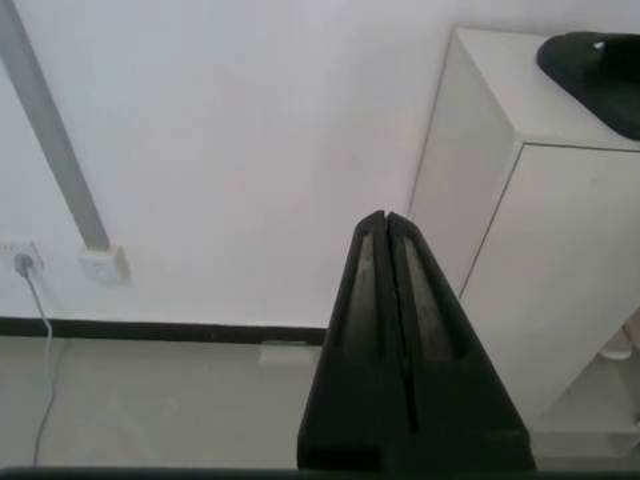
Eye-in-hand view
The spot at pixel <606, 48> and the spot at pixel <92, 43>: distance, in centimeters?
60.6 cm
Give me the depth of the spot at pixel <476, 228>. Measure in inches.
17.2 in
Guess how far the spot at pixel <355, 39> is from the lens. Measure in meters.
0.569 m
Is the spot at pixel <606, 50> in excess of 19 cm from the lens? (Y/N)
Y
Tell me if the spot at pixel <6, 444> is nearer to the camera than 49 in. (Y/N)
Y
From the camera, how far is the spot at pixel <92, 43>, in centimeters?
57.8 cm
